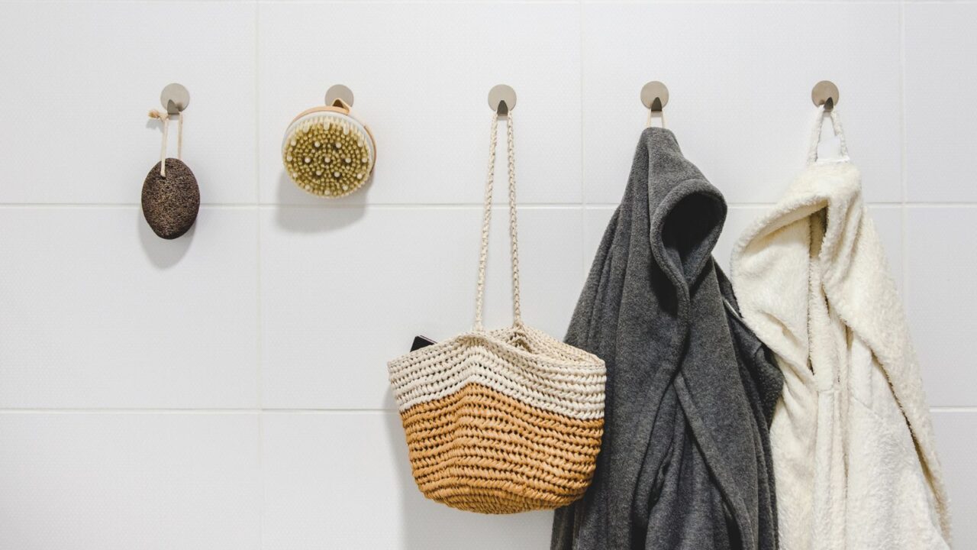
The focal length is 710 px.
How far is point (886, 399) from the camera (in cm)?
83.8
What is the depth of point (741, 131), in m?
0.94
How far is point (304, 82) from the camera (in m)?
0.95
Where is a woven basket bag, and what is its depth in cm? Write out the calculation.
Pixel: (499, 404)
Opposite edges: (494, 117), (505, 512)
Span in the image = √((505 - 494)² + (512 - 117)²) = 395 px
Physical span ≈ 45.1 cm
Distance from the camera = focal length × physical span / span in the image = 710 × 45.1 / 395 = 81.1 cm
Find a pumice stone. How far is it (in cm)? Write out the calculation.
Pixel: (171, 198)
Opposite edges: (169, 237), (173, 159)
Span in the image = √((173 - 169)² + (237 - 159)²) = 78 px
Physical span ≈ 10.2 cm
Distance from the camera = focal length × physical span / span in the image = 710 × 10.2 / 78 = 92.8 cm
